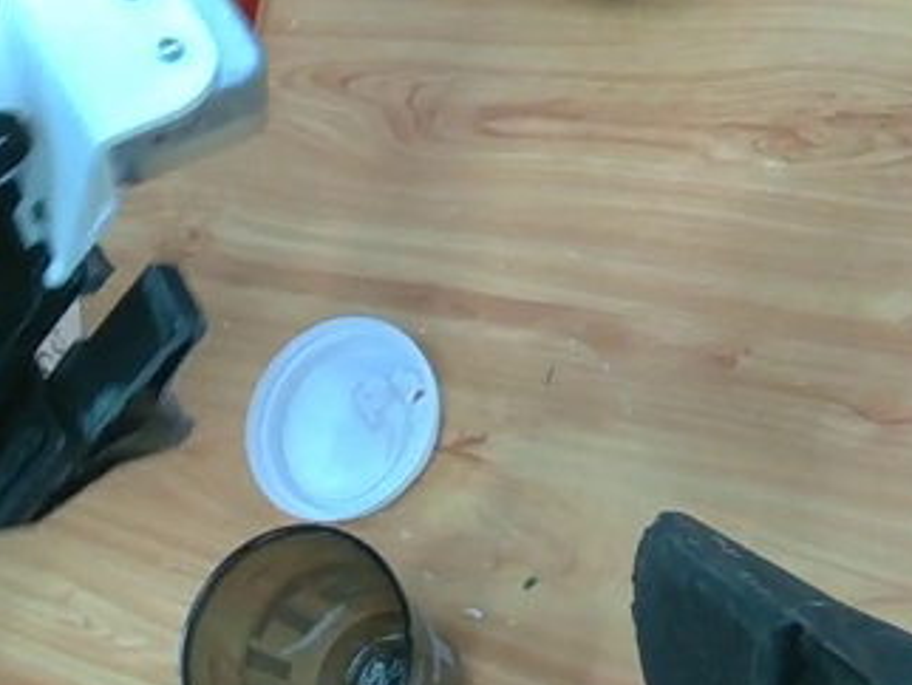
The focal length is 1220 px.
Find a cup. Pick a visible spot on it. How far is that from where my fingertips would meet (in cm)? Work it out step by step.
Where the fingertips would meet: pixel (276, 522), depth: about 14.9 cm
Cup: pixel (315, 658), depth: about 48.8 cm
Forward = object depth - fingertip depth = 48.8 - 14.9 = 33.9 cm
Right of the fingertips: about 0.2 cm
Down from the fingertips: about 9.5 cm
Straight-line distance = sqrt(forward^2 + right^2 + down^2) = sqrt(33.9^2 + 0.2^2 + 9.5^2) = 35.2 cm
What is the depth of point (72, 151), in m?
0.26
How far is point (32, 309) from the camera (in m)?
0.29
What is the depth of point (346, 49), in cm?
62.7
